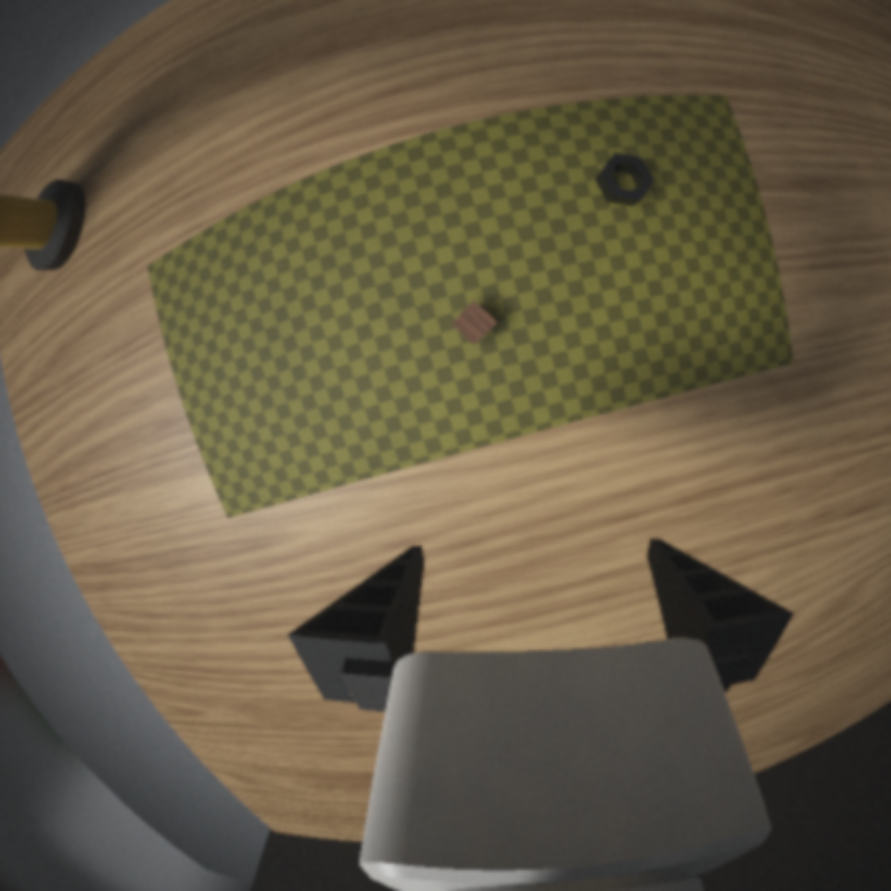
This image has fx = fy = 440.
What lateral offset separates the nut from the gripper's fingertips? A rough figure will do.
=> Right 8 cm
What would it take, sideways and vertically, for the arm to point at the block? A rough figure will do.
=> Left 3 cm and up 5 cm
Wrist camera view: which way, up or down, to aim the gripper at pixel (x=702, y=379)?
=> Up
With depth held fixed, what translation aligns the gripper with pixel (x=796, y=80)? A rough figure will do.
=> Right 24 cm and up 28 cm
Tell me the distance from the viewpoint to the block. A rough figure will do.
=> 26 cm
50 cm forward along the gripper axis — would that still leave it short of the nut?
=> No
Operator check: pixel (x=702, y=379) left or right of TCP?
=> Right
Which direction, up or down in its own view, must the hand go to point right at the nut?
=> Up
